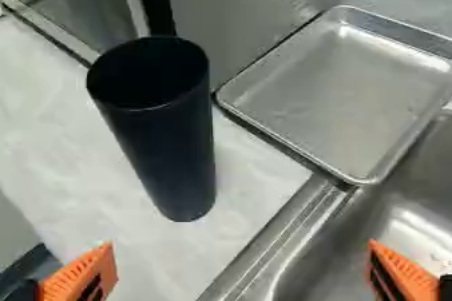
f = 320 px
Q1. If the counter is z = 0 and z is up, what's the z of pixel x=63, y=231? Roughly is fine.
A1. Its height is 0cm.

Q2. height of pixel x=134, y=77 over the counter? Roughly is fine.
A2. It's 14cm up.

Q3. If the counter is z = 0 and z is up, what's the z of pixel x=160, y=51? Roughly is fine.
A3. Its height is 16cm.

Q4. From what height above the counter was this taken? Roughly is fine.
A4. The camera is at 32cm.

